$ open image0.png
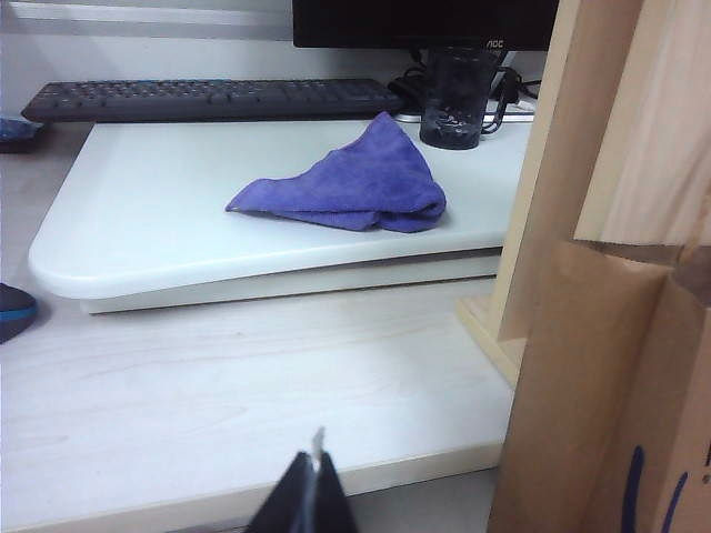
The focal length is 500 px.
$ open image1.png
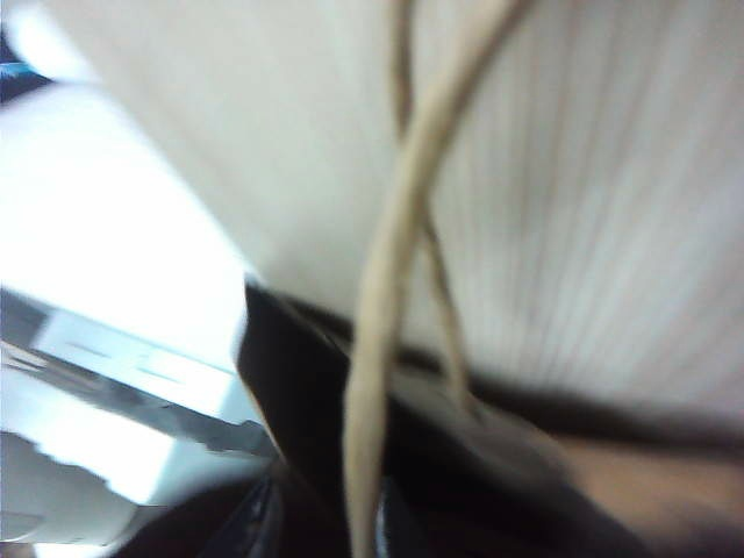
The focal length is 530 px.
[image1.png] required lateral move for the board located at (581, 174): Right.
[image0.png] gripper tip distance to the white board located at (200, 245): 0.293 meters.
